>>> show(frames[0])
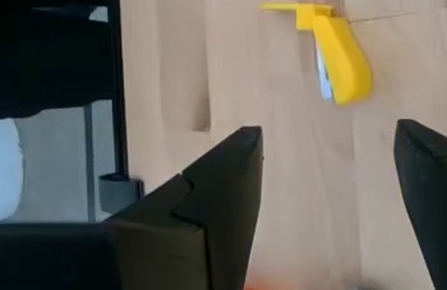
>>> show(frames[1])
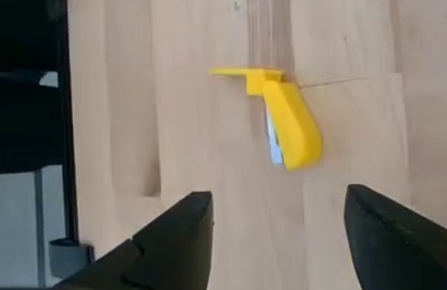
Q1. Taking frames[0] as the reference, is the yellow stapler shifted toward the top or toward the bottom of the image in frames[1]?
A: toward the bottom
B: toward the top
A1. A: toward the bottom

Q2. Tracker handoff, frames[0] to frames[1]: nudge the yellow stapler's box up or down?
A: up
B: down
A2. B: down

